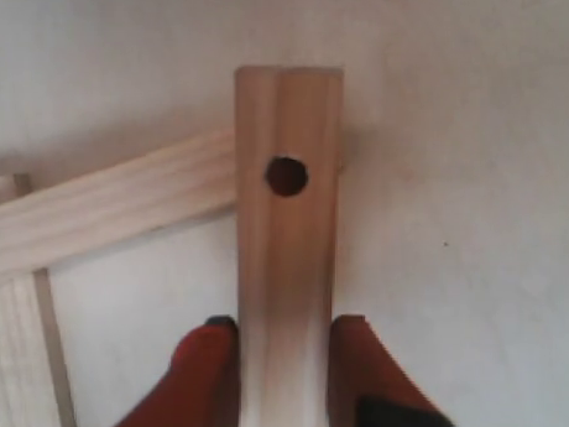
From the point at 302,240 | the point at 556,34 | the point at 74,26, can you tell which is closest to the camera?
the point at 302,240

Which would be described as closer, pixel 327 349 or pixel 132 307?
pixel 327 349

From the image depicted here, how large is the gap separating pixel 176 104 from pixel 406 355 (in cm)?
8.1

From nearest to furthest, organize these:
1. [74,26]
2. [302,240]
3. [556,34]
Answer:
[302,240] < [556,34] < [74,26]

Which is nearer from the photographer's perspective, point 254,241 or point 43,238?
point 254,241

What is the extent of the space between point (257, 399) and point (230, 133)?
6.7 centimetres

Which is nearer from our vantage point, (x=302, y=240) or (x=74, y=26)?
(x=302, y=240)

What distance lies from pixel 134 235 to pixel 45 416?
56mm

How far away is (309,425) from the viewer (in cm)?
8.0

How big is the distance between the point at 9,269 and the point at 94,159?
3.4 cm

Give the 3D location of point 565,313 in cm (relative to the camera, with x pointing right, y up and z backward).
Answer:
(6.0, -2.1, -13.2)

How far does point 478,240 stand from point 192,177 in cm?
6.5

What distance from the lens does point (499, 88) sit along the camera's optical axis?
13.2 centimetres

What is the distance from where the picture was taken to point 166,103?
0.149m

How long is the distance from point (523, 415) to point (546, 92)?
0.070 metres

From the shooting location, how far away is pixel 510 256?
0.134 metres

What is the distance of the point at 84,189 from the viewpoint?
14.1 cm

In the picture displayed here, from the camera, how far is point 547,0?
5.08 inches

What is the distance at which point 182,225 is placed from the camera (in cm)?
14.8

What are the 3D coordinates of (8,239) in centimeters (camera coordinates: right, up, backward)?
(-6.7, -0.6, -14.7)

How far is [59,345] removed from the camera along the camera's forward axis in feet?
0.517

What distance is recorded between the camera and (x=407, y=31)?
0.446ft

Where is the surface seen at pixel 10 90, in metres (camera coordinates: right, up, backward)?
(-0.071, 0.032, -0.159)
